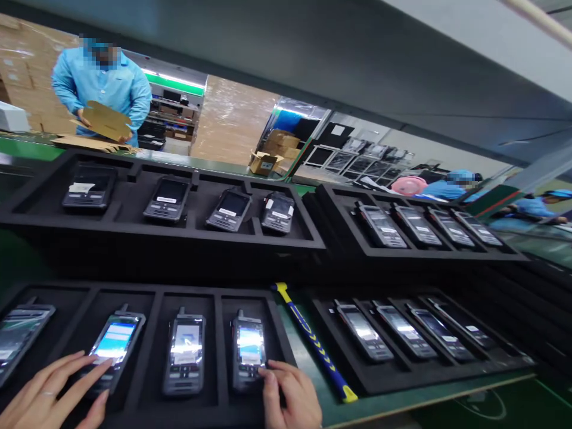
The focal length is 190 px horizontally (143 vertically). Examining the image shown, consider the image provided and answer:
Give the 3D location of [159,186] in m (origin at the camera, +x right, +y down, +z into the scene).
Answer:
(-0.213, -0.065, 0.277)

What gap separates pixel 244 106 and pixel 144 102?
7.442 ft

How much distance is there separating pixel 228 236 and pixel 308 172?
4.845ft

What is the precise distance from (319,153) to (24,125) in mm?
4330

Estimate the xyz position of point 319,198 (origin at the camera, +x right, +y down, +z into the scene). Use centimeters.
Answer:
(7.0, -5.0, 49.2)

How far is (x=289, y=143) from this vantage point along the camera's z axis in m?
3.70

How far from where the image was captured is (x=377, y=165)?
5247mm

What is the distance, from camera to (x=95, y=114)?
81.7 cm

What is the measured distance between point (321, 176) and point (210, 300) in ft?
5.11

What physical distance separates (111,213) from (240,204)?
0.706 feet

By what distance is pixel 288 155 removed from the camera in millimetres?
3710

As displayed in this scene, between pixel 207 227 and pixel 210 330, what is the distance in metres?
0.24

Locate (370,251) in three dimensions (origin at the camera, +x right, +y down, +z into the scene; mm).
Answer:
(133, 82, 394)

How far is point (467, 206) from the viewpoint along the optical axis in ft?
2.45

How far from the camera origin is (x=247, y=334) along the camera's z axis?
13.31 inches

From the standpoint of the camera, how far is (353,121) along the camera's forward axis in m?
5.76

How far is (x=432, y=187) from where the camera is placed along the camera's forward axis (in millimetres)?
3276

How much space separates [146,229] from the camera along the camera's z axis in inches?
8.64
